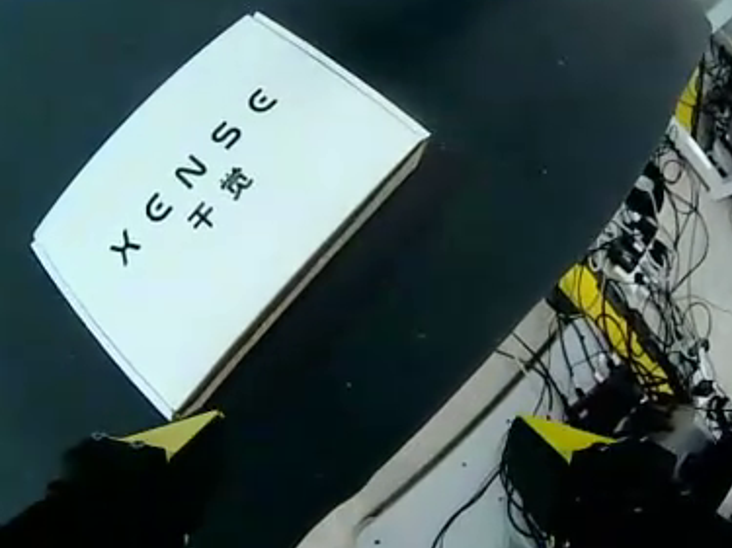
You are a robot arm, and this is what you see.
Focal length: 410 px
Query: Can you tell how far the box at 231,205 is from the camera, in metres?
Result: 0.197
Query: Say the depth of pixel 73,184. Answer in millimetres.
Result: 195
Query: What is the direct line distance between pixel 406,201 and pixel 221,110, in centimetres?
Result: 12.1
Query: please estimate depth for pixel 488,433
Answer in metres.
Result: 0.883
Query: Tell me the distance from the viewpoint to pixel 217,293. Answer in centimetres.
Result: 19.1
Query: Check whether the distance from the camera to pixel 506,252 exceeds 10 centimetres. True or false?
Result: true
